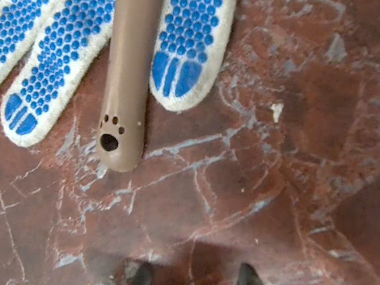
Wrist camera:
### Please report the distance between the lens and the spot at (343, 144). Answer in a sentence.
The spot at (343, 144) appears at a camera distance of 4.6 in.

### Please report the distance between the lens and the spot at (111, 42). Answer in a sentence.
The spot at (111, 42) appears at a camera distance of 5.2 in.

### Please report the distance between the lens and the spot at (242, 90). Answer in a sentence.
The spot at (242, 90) appears at a camera distance of 4.9 in.

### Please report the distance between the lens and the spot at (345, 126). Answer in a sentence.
The spot at (345, 126) appears at a camera distance of 4.5 in.

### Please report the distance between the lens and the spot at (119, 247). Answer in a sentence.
The spot at (119, 247) appears at a camera distance of 5.9 in.

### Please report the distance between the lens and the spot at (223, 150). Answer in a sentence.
The spot at (223, 150) appears at a camera distance of 5.1 in.

